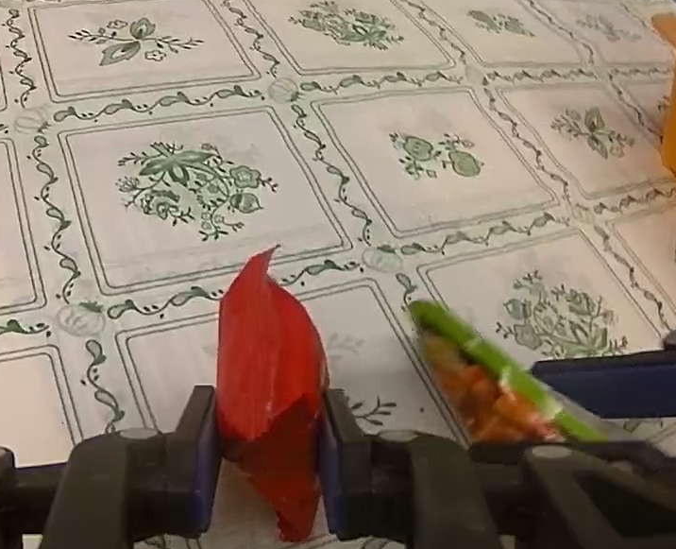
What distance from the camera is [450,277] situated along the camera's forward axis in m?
0.235

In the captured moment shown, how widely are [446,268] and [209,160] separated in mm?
89

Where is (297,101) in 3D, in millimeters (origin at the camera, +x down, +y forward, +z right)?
(-68, 274, -15)

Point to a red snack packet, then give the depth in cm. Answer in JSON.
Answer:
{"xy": [266, 390], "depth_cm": 12.8}

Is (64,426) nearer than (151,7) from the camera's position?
Yes

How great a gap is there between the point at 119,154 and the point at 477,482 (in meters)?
0.181

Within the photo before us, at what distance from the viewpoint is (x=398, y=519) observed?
100 mm

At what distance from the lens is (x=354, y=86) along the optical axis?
28.9 centimetres

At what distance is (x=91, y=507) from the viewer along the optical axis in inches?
3.05

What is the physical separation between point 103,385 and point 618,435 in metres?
0.156

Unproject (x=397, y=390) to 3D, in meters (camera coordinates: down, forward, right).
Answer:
(0.033, 0.201, 0.017)

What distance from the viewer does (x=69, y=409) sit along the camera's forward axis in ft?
0.553

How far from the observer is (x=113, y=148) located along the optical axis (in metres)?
0.231

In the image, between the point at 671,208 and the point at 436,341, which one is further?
the point at 671,208

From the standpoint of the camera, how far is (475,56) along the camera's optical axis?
13.05 inches

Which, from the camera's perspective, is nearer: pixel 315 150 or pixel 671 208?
pixel 315 150

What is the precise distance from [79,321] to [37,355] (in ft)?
0.053

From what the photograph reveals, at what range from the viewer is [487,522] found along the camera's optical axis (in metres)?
0.080
